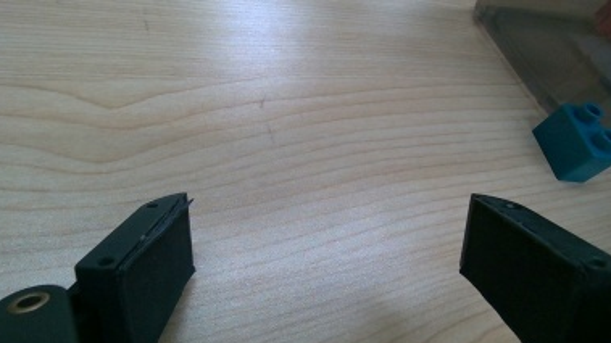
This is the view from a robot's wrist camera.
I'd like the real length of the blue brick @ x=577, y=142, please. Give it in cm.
Around 3.4 cm
